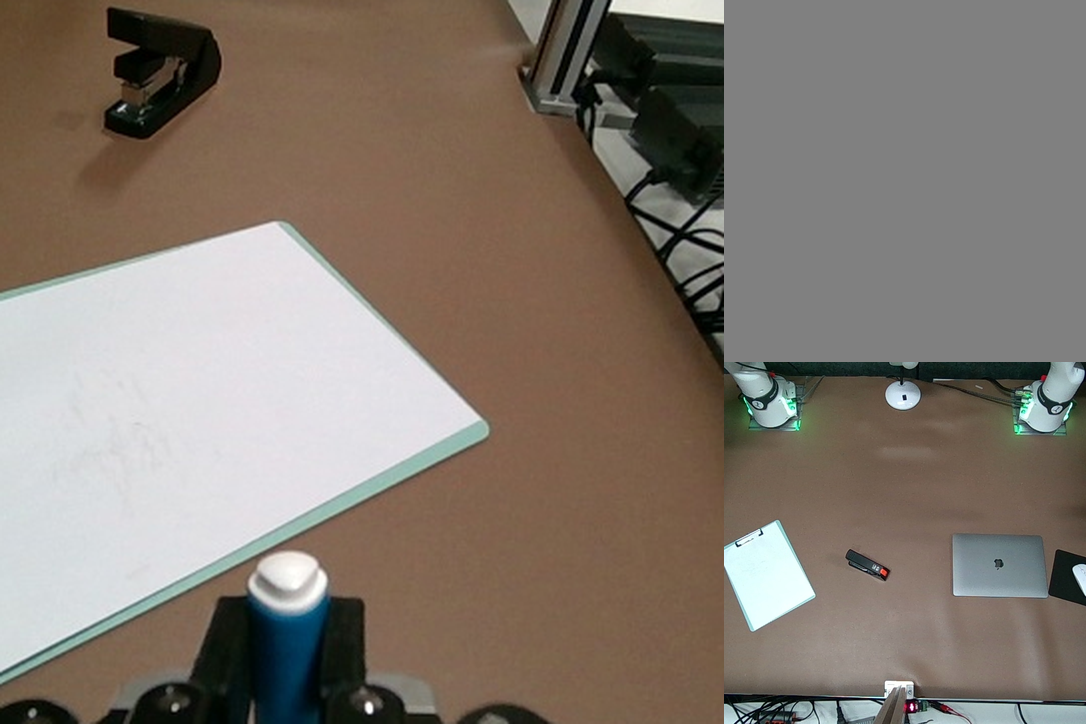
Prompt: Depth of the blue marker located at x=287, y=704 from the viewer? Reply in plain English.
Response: 143 millimetres or so.

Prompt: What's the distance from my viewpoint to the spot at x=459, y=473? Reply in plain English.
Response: Looks like 409 millimetres.

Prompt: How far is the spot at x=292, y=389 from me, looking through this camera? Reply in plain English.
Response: 429 millimetres from the camera.

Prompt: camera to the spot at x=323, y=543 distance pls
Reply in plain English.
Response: 363 millimetres.

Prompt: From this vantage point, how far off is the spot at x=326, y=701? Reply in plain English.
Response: Its depth is about 121 millimetres.

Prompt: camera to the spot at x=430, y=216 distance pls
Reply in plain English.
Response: 586 millimetres.

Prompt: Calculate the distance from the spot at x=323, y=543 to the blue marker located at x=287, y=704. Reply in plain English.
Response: roughly 222 millimetres

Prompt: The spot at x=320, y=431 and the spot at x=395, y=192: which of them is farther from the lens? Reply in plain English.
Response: The farther one is the spot at x=395, y=192.

